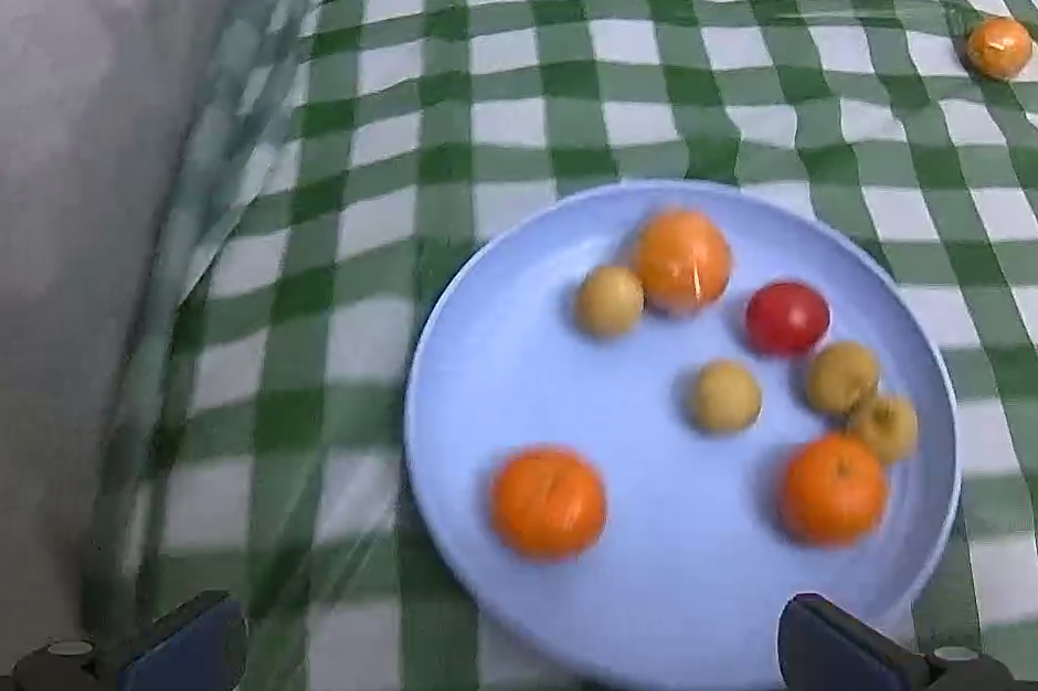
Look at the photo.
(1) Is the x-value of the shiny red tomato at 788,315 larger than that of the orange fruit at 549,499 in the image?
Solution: Yes.
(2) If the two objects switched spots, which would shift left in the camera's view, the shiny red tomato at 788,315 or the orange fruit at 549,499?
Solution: The shiny red tomato.
